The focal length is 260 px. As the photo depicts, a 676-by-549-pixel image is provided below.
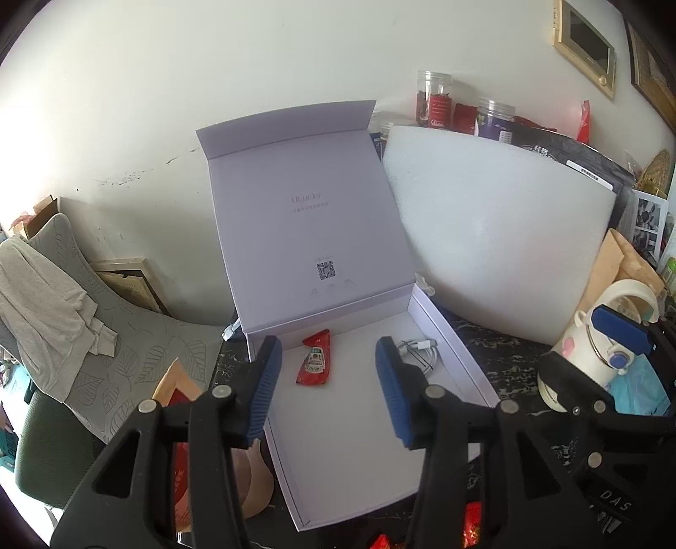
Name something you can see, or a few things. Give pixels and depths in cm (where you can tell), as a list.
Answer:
- white kettle-like jug [583, 355]
- red sauce packet [315, 359]: 30.2 cm

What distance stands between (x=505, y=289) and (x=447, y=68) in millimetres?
372

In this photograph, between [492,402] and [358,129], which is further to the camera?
[358,129]

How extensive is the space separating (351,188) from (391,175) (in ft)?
0.199

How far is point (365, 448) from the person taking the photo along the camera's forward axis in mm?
226

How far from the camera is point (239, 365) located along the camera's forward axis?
0.311 meters

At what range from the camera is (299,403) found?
26.9 cm

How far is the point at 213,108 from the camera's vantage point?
38.2 cm

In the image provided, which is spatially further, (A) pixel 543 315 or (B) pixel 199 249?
(B) pixel 199 249

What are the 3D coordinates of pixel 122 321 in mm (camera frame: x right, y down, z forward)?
(-642, 155, 606)

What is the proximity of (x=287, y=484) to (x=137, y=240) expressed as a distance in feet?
2.408

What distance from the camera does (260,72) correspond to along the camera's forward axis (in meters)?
0.340

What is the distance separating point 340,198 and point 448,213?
134 mm

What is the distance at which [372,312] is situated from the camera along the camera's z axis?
0.331 metres

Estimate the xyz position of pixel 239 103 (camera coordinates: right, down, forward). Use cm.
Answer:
(-16.3, -30.4, 37.9)

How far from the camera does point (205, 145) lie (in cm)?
26.0

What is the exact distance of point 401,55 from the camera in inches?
12.06

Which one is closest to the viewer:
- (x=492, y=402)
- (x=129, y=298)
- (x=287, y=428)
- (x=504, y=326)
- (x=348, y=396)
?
(x=492, y=402)
